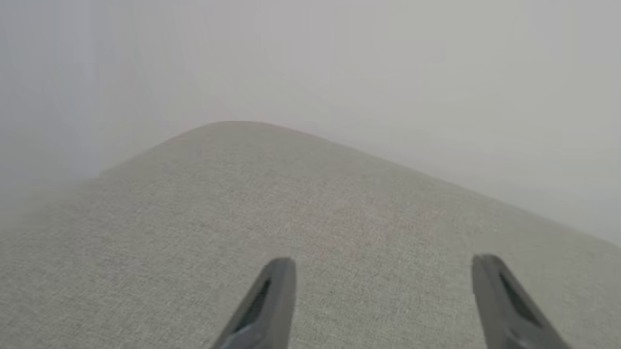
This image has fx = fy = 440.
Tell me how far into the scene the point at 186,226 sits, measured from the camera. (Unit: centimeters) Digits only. 31.7
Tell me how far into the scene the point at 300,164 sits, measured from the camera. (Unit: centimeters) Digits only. 40.8
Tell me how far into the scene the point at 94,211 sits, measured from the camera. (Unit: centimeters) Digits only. 32.8
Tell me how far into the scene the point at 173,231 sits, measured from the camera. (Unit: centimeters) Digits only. 31.1
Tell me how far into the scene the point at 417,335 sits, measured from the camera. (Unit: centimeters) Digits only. 25.4
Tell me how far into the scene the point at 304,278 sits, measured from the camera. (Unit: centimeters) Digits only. 28.4
